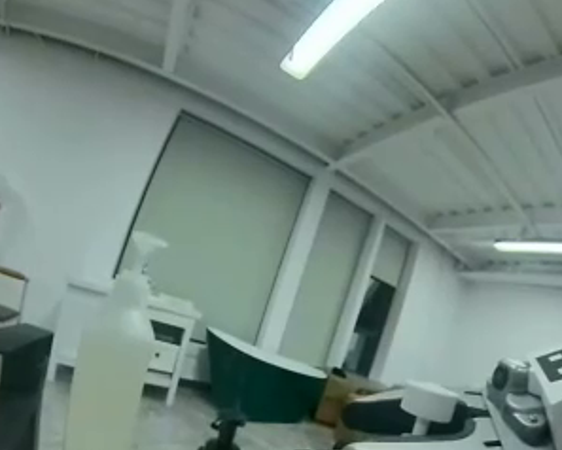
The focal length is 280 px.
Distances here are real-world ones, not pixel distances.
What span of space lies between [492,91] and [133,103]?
2.975m

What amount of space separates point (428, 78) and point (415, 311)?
10.110ft

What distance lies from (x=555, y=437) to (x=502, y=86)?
229.5 cm

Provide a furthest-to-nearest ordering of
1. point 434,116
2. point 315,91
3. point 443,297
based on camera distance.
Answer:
point 443,297 → point 315,91 → point 434,116

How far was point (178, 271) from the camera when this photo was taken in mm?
2717

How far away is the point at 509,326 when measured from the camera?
3.391 meters

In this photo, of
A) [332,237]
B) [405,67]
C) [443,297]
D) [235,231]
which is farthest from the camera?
[443,297]

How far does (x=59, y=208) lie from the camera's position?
228.7cm

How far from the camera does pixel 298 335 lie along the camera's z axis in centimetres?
310.4

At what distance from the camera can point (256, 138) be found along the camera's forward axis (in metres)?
3.227

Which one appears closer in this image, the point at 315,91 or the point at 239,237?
the point at 315,91

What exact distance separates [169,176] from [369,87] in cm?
196.1

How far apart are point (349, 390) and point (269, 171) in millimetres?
2467

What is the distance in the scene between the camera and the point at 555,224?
2.292m

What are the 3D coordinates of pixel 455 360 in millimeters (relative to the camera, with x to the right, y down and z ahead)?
(2890, 2086, 3831)

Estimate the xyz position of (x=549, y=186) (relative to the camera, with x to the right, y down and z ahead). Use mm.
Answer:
(2551, -562, 2209)

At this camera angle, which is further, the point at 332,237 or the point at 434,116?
the point at 332,237

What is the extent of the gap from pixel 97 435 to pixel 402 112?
2.829 meters

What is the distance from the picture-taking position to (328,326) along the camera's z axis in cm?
329.1

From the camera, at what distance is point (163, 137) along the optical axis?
280.6 centimetres

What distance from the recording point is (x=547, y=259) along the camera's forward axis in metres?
3.159

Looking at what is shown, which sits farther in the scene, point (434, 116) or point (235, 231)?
point (235, 231)

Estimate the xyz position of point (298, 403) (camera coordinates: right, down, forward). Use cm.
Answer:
(13.8, 161.6, 225.8)
